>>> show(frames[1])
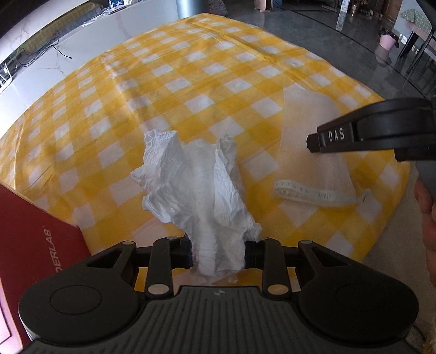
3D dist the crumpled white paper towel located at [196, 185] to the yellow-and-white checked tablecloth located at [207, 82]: 0.196 m
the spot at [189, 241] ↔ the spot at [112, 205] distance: 0.116 m
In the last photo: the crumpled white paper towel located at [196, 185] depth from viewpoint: 0.123 m
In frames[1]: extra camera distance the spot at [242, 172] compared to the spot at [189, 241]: 0.086 m
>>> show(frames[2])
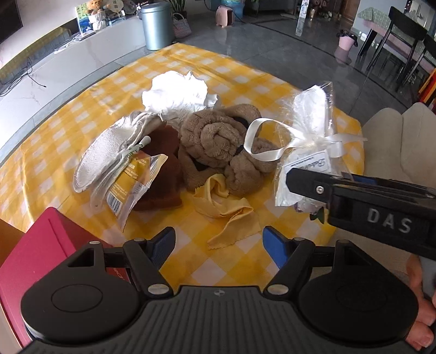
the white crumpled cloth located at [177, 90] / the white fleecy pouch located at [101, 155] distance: 0.150 m
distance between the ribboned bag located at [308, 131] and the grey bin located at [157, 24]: 1.600 m
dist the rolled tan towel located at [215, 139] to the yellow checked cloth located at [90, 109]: 0.317 m
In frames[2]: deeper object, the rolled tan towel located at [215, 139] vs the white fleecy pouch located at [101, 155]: the white fleecy pouch
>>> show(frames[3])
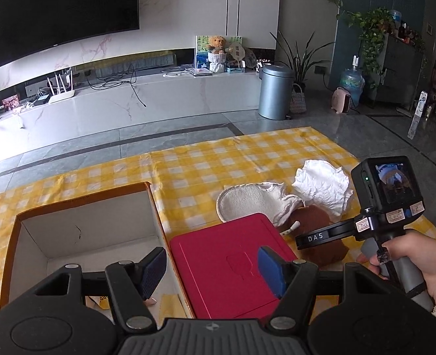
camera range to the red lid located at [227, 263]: 0.232 m
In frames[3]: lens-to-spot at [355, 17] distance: 1.814 m
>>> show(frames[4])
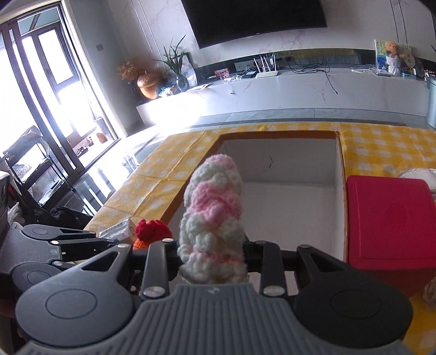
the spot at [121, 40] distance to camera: 1.921 m
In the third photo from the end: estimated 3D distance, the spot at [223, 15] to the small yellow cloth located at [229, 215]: 2.156 m
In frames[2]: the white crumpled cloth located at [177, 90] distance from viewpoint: 0.264 m
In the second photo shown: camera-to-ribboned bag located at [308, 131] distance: 0.158 m
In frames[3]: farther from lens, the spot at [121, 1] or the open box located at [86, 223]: the spot at [121, 1]
